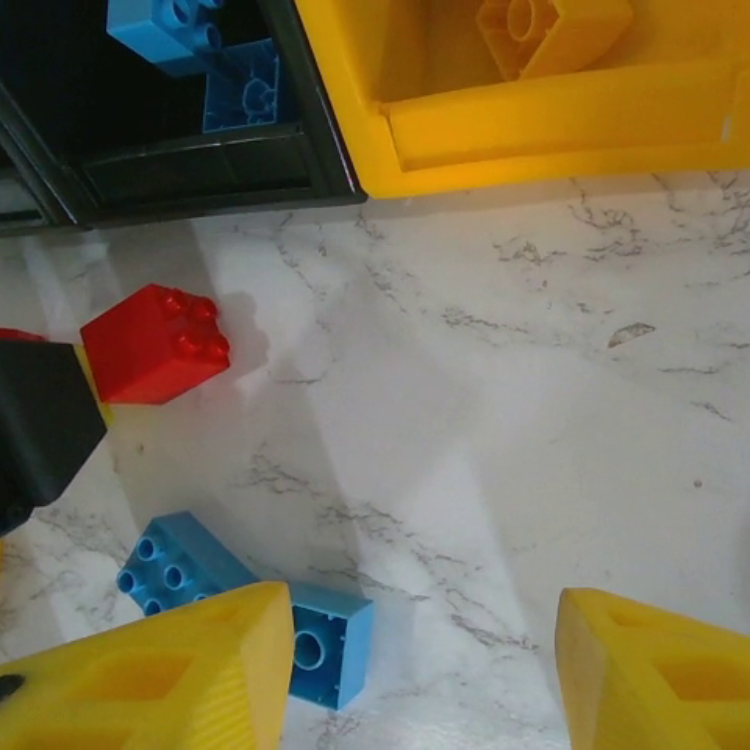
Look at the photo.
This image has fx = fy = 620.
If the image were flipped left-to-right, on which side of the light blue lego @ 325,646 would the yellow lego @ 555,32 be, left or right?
left
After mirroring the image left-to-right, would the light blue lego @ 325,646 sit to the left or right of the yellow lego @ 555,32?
right
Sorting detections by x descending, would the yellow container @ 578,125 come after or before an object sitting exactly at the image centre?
before
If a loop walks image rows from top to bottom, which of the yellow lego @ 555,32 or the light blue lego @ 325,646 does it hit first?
the yellow lego
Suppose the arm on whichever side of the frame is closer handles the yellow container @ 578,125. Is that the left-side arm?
no
